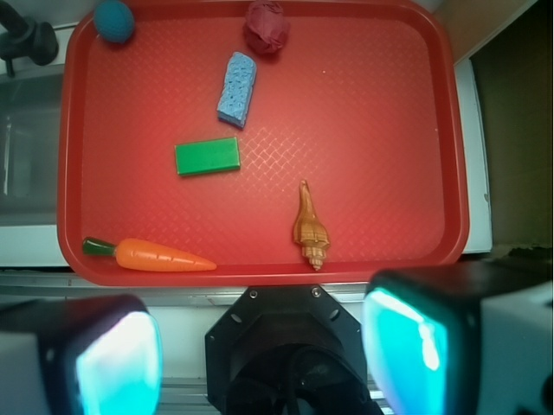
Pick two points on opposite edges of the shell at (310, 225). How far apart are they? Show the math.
Real size ~ 2.8 cm
Edges: (293, 232), (321, 221)
Apparent size = sqrt((321 - 293)**2 + (232 - 221)**2) = 30 px
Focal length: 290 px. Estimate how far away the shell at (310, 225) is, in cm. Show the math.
Distance from the camera = focal length * real size / apparent size = 290 * 2.8 / 30 = 27.1 cm
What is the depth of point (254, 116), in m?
0.29
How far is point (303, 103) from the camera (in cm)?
29.3
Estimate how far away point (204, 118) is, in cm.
28.9
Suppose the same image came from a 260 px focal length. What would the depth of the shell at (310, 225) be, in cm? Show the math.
Distance from the camera = focal length * real size / apparent size = 260 * 2.8 / 30 = 24.3 cm
